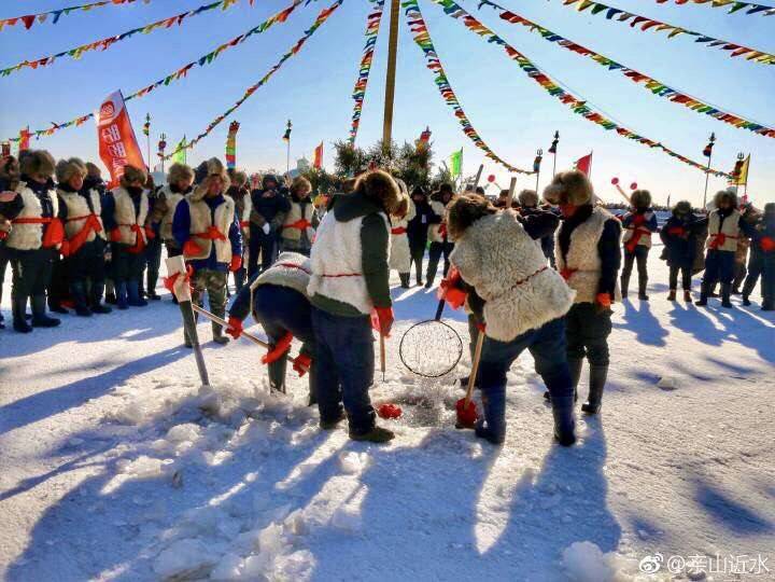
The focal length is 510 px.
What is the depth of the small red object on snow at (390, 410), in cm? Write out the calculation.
Edges: (376, 411), (402, 411)
Actual size ≈ 19.4 cm
Apparent size = 402 - 376 = 26 px
Depth = focal length * actual size / apparent size = 510 * 19.4 / 26 = 380.5 cm
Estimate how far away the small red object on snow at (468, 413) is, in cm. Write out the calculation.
Edges: (466, 397), (466, 428)
Actual size ≈ 22.2 cm
Apparent size = 428 - 397 = 31 px
Depth = focal length * actual size / apparent size = 510 * 22.2 / 31 = 365.2 cm
